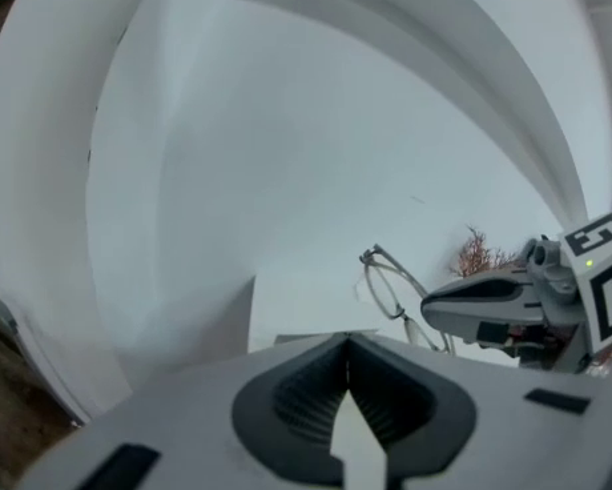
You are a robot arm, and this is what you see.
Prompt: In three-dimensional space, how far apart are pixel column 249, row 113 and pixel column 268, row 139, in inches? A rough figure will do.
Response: 2in

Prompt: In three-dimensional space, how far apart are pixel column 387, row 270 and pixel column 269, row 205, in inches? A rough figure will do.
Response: 14in

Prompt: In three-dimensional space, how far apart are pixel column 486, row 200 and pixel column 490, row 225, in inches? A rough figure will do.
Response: 5in

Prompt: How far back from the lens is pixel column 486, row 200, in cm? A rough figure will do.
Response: 49cm

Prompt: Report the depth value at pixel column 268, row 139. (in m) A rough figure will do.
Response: 0.36m

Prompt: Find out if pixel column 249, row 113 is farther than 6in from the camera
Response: yes

